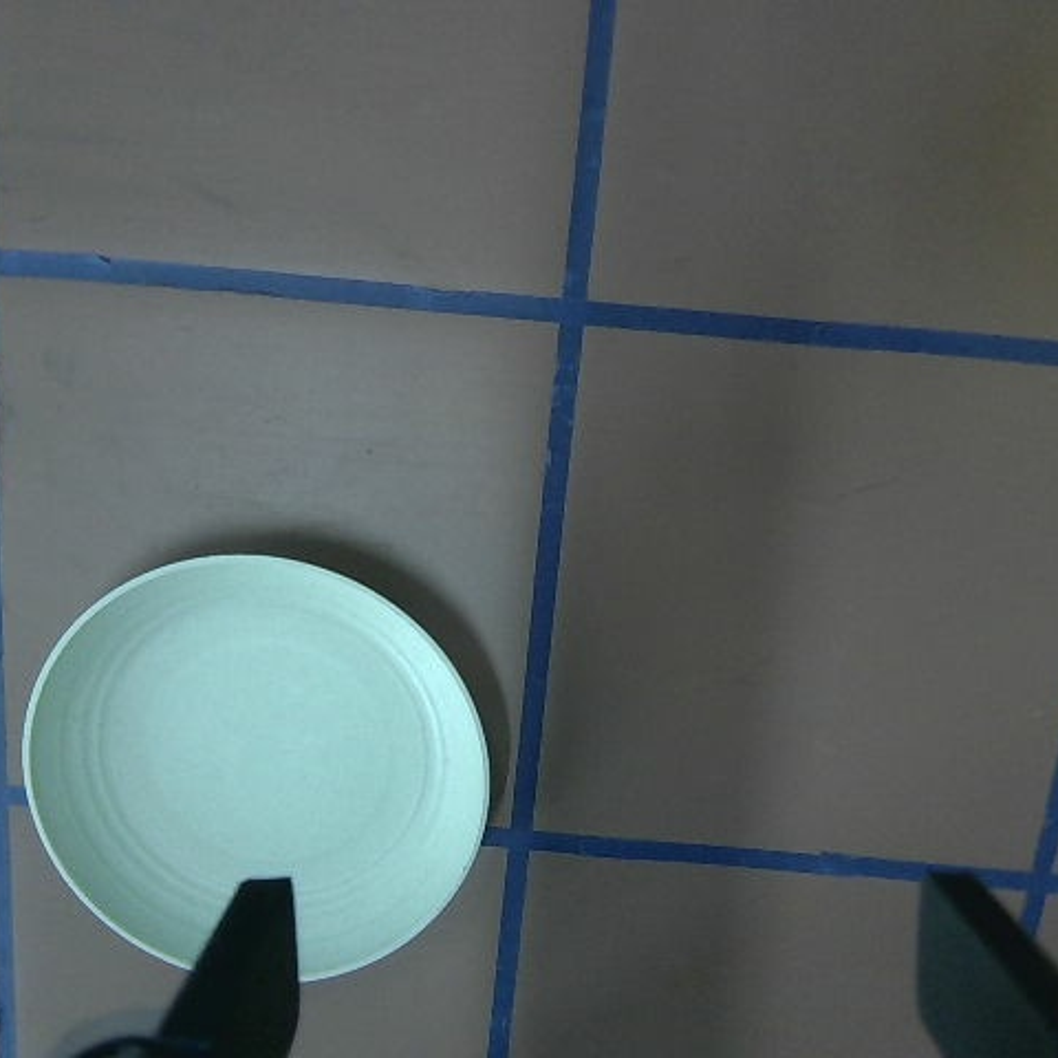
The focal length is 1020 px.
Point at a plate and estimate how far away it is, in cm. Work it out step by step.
Location: (243, 715)
Edges: (25, 740), (488, 789)
Span in pixels = sqrt((488 - 25)**2 + (789 - 740)**2) = 466 px
True span ~ 19.8 cm
Distance = focal length * true span / span in pixels = 1020 * 19.8 / 466 = 43.3 cm
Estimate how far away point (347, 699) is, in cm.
45.1
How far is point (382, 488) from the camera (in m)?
0.43
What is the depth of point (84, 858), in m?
0.45
